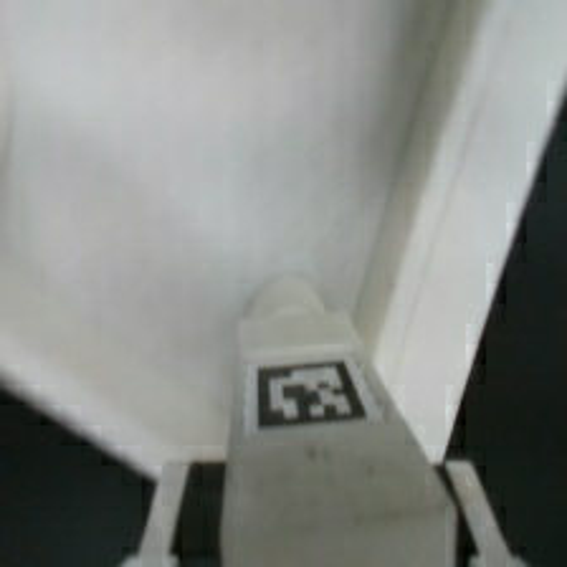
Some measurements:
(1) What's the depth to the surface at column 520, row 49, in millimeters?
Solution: ~108 millimeters
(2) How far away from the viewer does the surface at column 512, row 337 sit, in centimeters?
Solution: ~14.5 centimeters
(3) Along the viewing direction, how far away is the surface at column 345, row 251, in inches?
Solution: ~5.4 inches
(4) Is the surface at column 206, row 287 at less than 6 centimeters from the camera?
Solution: nope
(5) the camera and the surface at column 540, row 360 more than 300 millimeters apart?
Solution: nope
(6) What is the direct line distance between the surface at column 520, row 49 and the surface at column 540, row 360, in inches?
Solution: ~2.8 inches
